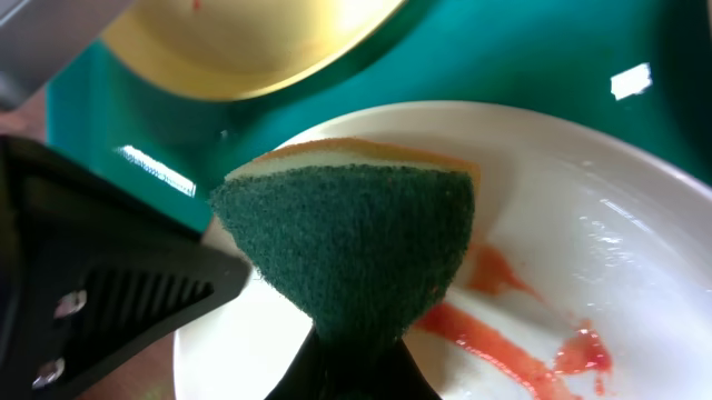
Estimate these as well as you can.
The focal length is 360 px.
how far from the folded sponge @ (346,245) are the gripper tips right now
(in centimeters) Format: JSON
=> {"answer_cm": 4.1}
